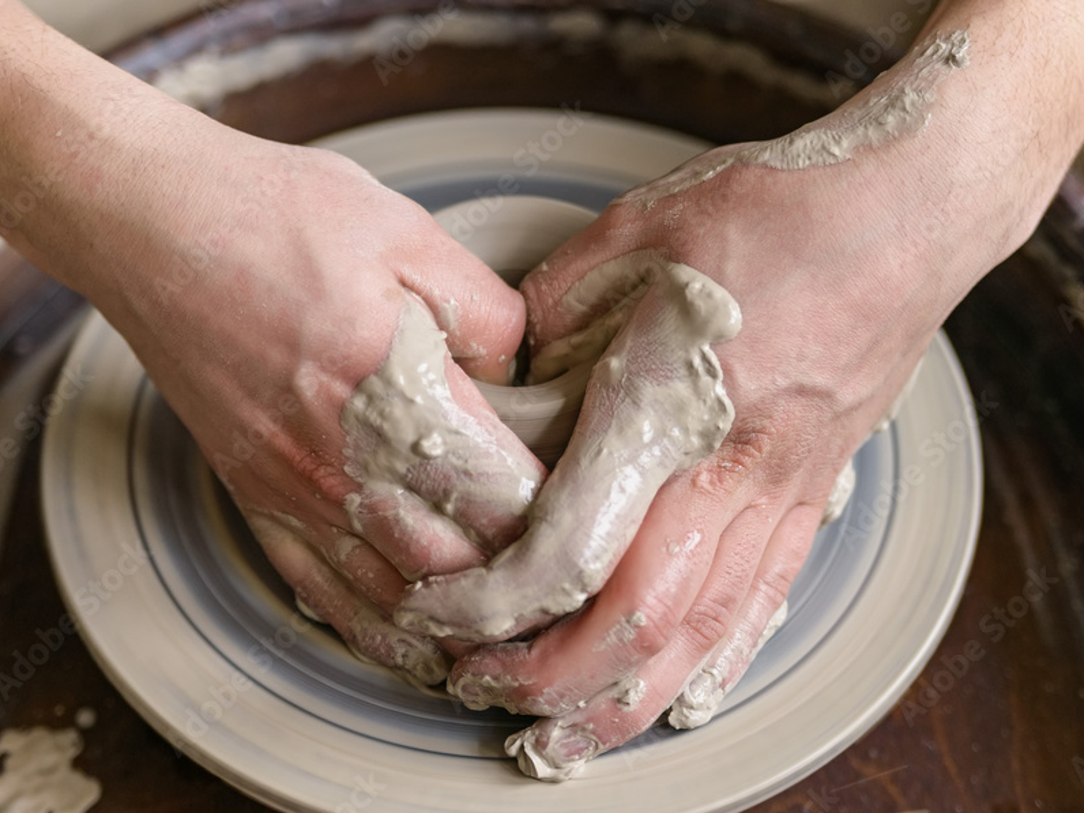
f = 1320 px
What's the z-distance of the white ceramic wheel disc near (x=431, y=744) from the camera?
A) 40.4 cm
B) 83.3 cm
A
